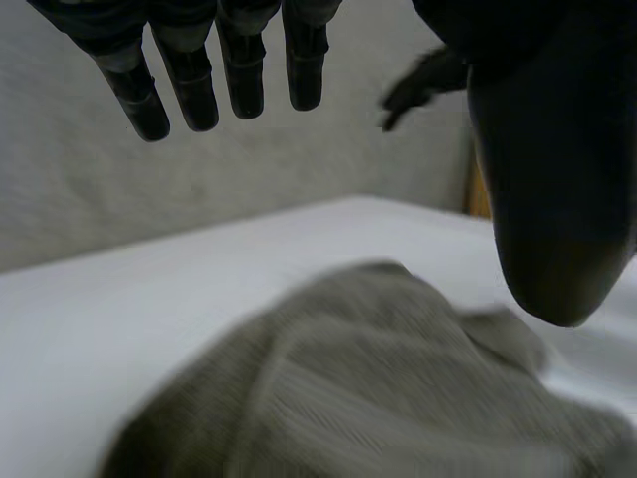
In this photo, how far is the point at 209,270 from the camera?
55.7 centimetres

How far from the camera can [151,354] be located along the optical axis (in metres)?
0.37

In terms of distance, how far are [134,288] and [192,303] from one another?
0.316 feet

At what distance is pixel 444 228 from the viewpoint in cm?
74.7

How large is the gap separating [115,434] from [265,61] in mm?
675

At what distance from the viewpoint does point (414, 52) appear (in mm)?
999

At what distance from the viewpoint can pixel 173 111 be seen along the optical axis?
2.142ft

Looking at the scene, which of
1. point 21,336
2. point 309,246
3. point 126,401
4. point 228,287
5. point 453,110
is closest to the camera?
point 126,401

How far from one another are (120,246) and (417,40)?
85.6 centimetres

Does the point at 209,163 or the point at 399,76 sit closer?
the point at 209,163

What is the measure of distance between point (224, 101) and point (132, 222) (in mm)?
269

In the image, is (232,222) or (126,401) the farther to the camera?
(232,222)

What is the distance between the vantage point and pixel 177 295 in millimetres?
481

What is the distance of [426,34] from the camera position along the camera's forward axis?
1.01 metres

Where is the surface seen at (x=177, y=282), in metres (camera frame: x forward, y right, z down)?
(0.519, -0.189, 0.053)

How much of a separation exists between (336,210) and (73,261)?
510 millimetres

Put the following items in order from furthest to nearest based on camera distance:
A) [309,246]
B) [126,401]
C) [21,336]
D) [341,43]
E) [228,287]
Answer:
[341,43] → [309,246] → [228,287] → [21,336] → [126,401]

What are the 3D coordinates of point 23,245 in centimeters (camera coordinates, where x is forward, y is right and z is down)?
(56.0, -42.8, 0.5)

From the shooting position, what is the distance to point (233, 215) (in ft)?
2.56

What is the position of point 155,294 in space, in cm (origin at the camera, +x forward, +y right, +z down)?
(48.4, -20.3, 6.5)

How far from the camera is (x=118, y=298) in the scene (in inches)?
18.75

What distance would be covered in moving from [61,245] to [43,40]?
286mm

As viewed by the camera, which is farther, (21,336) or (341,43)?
(341,43)
